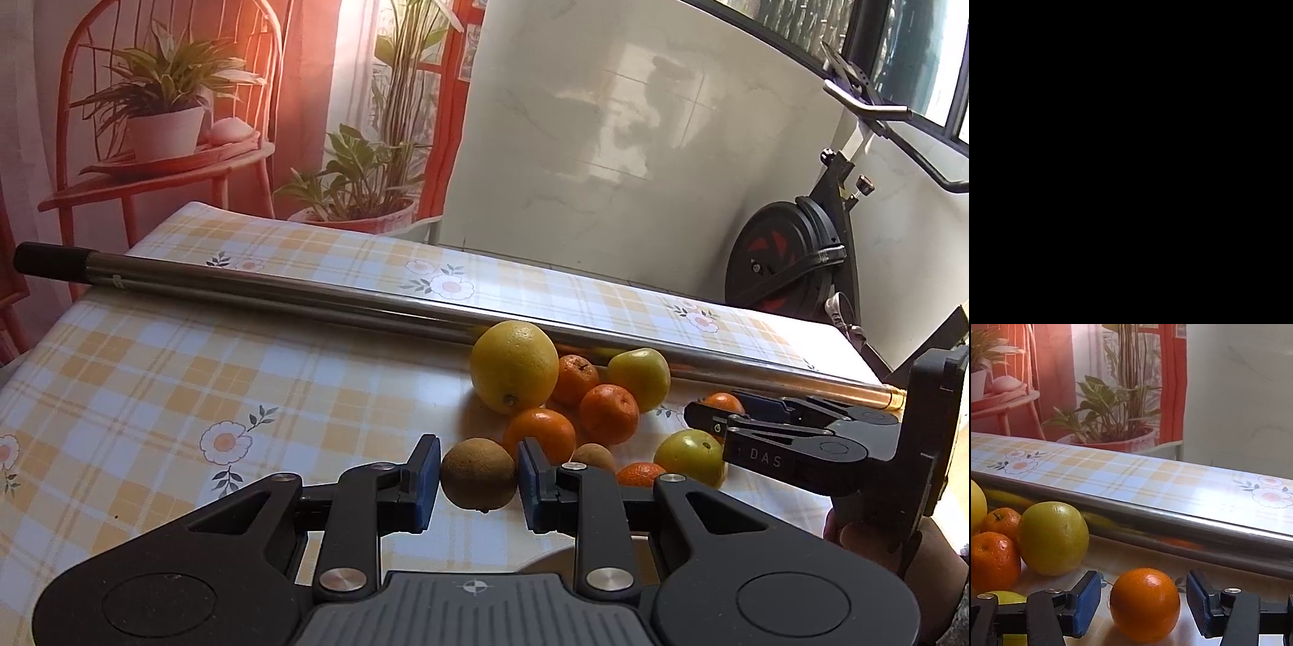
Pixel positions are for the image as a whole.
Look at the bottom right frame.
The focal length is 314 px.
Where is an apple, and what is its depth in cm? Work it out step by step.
Location: (1053, 538)
Endpoints: (1053, 501), (1053, 576)
Span in pixels = 576 - 501 = 75 px
True span ~ 4.5 cm
Distance = focal length * true span / span in pixels = 314 * 4.5 / 75 = 18.8 cm
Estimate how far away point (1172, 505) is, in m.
0.261
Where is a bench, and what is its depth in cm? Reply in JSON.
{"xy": [1213, 497], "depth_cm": 27.1}
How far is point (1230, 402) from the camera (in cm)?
116.2
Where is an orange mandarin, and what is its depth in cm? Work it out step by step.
Location: (1144, 605)
Endpoints: (1111, 615), (1179, 596)
Span in pixels = sqrt((1179 - 1111)**2 + (615 - 596)**2) = 71 px
True span ~ 3.4 cm
Distance = focal length * true span / span in pixels = 314 * 3.4 / 71 = 15.0 cm
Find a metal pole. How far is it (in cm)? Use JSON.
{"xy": [1199, 528], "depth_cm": 19.0}
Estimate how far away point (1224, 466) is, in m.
1.315
